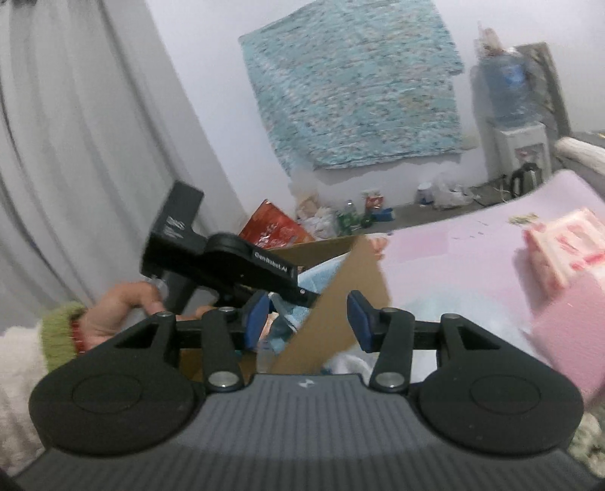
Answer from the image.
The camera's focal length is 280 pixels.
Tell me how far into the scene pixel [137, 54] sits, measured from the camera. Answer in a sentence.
The depth of pixel [137, 54] is 47.9 inches.
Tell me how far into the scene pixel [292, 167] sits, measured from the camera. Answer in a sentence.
The depth of pixel [292, 167] is 76.4 inches.
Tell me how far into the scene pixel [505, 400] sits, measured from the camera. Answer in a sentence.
The depth of pixel [505, 400] is 1.6 inches.
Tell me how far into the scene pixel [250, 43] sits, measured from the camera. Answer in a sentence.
The depth of pixel [250, 43] is 62.9 inches.
